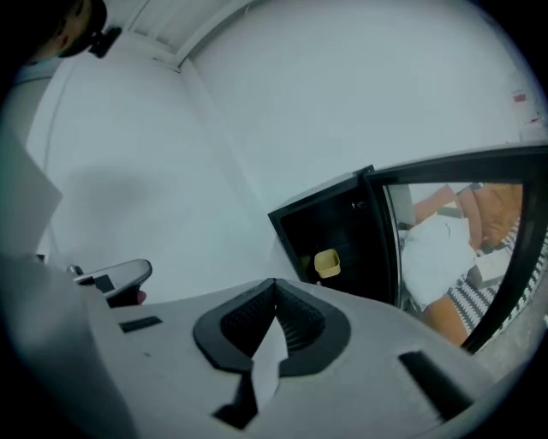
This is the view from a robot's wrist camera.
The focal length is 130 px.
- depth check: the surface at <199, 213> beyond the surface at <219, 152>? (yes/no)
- no
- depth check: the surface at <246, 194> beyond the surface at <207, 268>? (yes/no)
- yes
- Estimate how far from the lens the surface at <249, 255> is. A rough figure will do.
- Around 79 cm.
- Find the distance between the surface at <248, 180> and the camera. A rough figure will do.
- It's 82 cm away.
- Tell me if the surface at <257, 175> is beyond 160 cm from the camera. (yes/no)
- no
